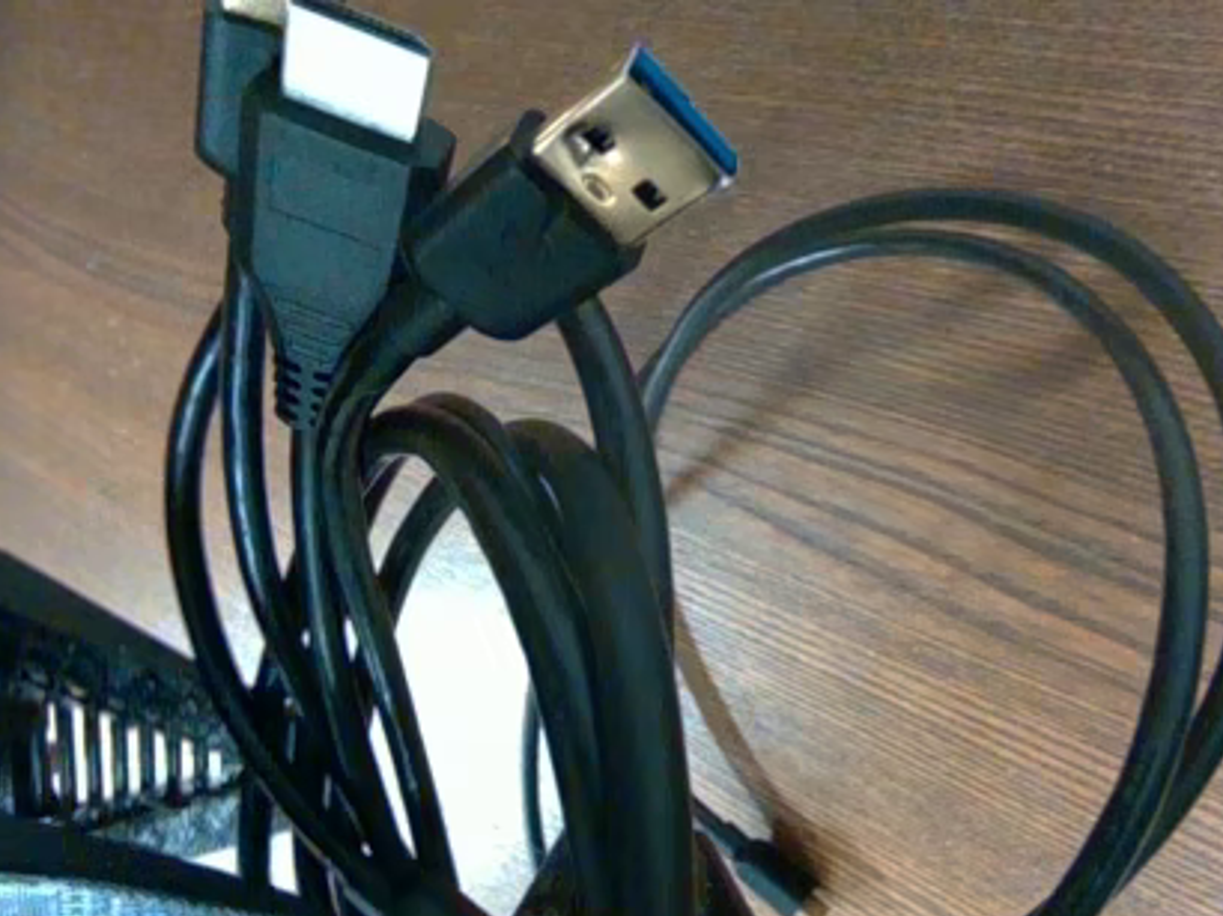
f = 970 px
> Estimate the distance between the camera and the small connector near (636, 150). (Unit: centimetres)
9.7 centimetres
> Give your best guess for how wide the small connector near (636, 150) is. (Unit: centimetres)
1.5 centimetres
